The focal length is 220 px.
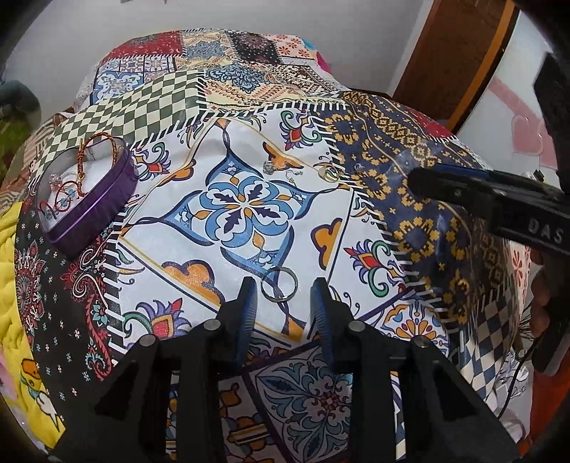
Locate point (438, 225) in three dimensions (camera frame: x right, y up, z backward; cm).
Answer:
(12.6, 0.4, -15.0)

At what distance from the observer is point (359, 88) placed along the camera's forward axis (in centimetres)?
172.4

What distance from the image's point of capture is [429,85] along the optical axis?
4.153ft

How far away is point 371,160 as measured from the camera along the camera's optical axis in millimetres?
218

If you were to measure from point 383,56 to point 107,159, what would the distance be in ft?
7.341

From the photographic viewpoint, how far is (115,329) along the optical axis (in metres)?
0.084

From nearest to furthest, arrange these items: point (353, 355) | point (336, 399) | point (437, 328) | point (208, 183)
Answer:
point (353, 355) → point (336, 399) → point (437, 328) → point (208, 183)

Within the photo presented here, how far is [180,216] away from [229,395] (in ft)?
0.380

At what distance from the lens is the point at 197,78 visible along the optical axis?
0.188 m

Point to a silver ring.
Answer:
(278, 285)

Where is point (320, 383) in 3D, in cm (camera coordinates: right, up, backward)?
(1.8, -8.2, -9.5)

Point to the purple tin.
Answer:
(90, 198)

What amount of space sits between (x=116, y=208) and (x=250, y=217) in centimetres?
10.7

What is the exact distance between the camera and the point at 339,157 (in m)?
0.207

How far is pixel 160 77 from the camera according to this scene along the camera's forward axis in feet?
0.619

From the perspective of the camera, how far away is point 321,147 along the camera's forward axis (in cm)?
20.2

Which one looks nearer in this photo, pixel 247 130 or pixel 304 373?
pixel 304 373

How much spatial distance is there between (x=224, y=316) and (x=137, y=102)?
245 millimetres

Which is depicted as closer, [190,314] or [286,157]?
[190,314]
